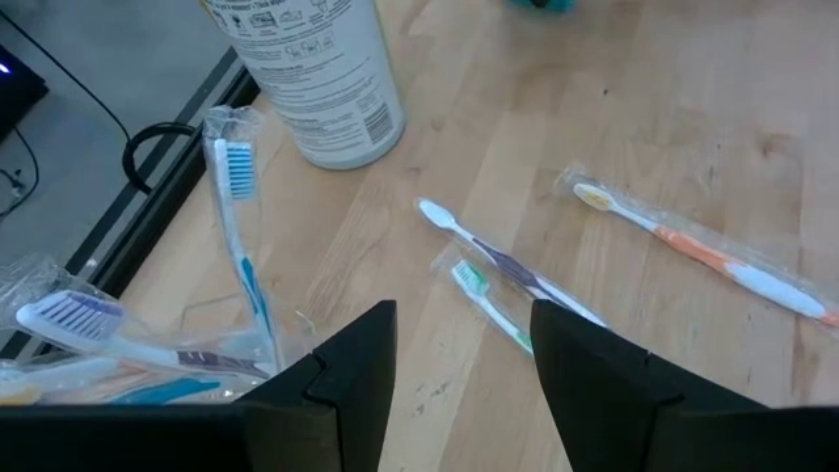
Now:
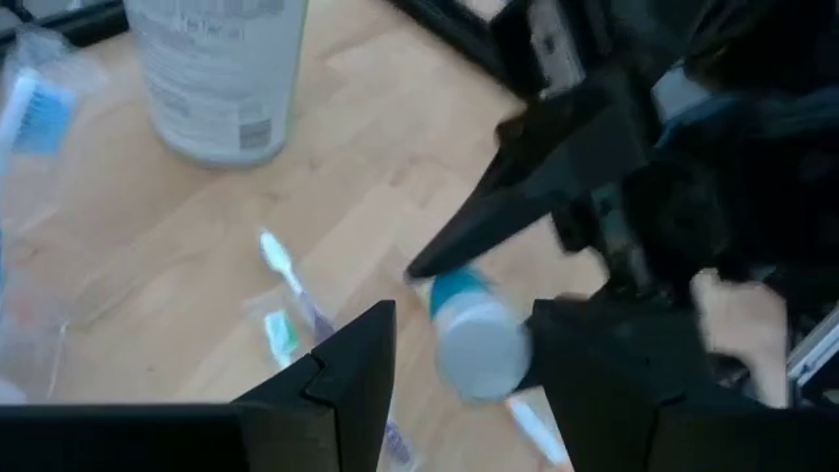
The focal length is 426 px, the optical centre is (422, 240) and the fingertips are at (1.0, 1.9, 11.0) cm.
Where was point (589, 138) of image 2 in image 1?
out of view
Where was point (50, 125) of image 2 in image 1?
[245, 169]
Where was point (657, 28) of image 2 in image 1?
out of view
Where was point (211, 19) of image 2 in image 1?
[306, 39]
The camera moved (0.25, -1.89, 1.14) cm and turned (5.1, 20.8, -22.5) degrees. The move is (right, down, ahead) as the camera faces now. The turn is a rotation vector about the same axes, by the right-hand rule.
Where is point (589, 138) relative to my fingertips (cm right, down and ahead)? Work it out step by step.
Match in image 1: out of view, so can't triangulate
Estimated depth ≈ 12.1 cm
Right of the camera = (x - centre x) * depth / focal length = (589 - 422) * 12.1 / 426 = 4.7 cm
Down from the camera = (y - centre y) * depth / focal length = (138 - 240) * 12.1 / 426 = -2.9 cm
Offset = (right, down, depth) - fingertips = (4.7, -2.9, 12.1) - (1.0, 1.9, 11.0) = (3.7, -4.8, 1.1) cm
Between the fingers? no
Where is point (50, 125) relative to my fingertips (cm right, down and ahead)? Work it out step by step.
Match in image 1: (245, 169)
Lens distortion: small
Corrected for the turn = (245, 169) rotated by (-5.1, -20.8, 22.5) degrees = (79, 84)
Parallax in y = 84 - 125 = -41 px
Pixels from centre = 84 - 240 = -156 px
Depth = (focal length * move down - pixels from centre * move ahead) / parallax = (426 * (-1.89) - (-156) * 1.14) / (-41) = (-805.14 - (-177.84)) / (-41) = -627.3 / (-41) = 15.3 cm
Right of the camera ≈ -13.6 cm
Down from the camera ≈ -4.2 cm
Offset = (right, down, depth) - fingertips = (-13.6, -4.2, 15.3) - (1.0, 1.9, 11.0) = (-14.6, -6.1, 4.3) cm
Between the fingers? no
